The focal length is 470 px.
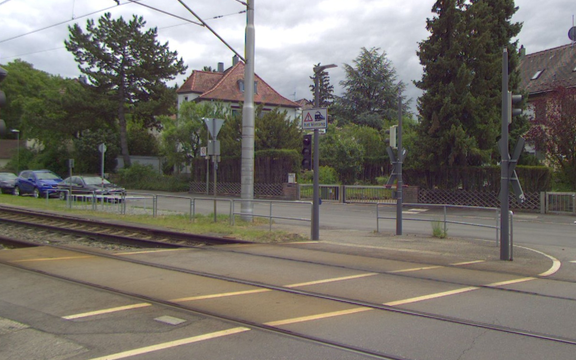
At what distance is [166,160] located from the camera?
41005mm

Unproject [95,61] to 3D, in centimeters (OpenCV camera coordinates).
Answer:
(-1688, -1003, 4170)

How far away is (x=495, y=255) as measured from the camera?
878cm

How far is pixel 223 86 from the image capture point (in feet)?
134

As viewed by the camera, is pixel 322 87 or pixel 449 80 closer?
pixel 449 80

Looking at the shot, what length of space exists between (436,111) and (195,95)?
934 inches

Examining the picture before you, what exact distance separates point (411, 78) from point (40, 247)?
19.9m

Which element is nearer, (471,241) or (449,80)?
(471,241)

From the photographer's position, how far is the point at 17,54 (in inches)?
2868

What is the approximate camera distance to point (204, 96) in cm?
3947

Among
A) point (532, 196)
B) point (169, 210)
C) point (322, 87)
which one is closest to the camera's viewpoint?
point (169, 210)

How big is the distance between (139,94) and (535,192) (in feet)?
115

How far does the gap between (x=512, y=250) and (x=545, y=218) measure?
30.7ft

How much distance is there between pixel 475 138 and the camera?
22.6m

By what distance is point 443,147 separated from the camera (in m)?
24.0

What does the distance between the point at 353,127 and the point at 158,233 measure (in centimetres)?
3266

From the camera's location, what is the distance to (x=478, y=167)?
2190cm

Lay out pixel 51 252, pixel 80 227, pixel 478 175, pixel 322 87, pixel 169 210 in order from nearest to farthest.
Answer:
1. pixel 51 252
2. pixel 80 227
3. pixel 169 210
4. pixel 478 175
5. pixel 322 87

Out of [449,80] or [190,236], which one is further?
[449,80]

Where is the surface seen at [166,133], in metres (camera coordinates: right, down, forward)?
(-8.73, -3.23, 34.20)

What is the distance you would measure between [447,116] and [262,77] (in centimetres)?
2465

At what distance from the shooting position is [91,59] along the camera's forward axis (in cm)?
4352

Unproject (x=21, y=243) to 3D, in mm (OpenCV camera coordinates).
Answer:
(-4948, 1136, 8980)
